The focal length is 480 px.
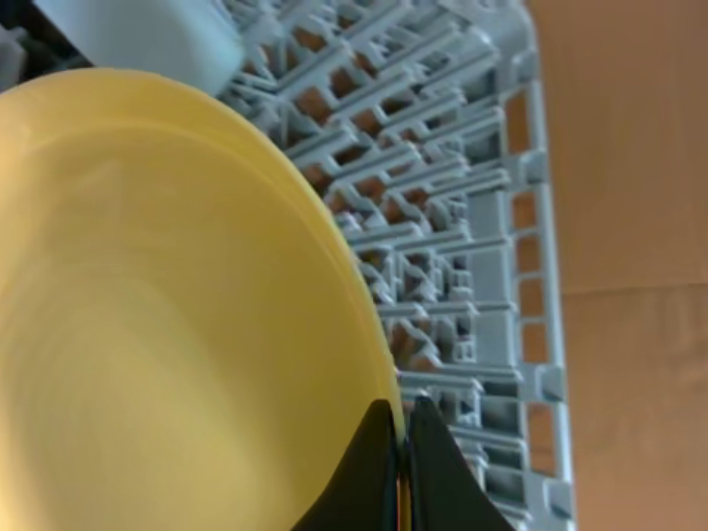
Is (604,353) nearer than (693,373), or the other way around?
(693,373)

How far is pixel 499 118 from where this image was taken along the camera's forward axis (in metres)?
0.425

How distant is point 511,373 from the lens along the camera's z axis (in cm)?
43.4

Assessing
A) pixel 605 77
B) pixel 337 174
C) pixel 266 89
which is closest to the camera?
pixel 266 89

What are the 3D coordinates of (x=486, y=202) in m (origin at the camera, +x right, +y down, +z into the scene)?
(0.118, -0.056, 0.420)

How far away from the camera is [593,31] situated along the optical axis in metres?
0.528

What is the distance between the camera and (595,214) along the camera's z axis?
515 millimetres

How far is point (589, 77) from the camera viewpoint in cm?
52.9

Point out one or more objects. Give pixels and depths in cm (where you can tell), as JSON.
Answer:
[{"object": "large grey plastic lattice rack", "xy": [515, 221], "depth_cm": 41.3}, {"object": "round yellow plate", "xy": [148, 297]}]

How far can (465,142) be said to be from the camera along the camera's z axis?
1.430ft

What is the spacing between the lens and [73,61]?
0.846 ft

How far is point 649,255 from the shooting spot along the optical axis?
1.540 ft

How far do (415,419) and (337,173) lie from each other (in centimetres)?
31.1

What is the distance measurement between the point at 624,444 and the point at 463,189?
31.9 cm

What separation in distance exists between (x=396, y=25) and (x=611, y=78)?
0.269m

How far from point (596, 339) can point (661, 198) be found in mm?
163

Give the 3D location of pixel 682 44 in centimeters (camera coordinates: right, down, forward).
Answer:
(33.4, -22.5, 45.7)
